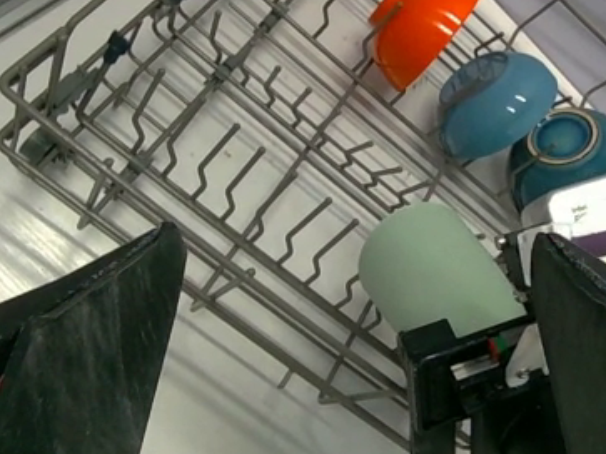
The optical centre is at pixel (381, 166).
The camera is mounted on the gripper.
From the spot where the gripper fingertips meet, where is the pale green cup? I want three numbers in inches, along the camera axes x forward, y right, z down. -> (8.6, 1.2, 1.6)
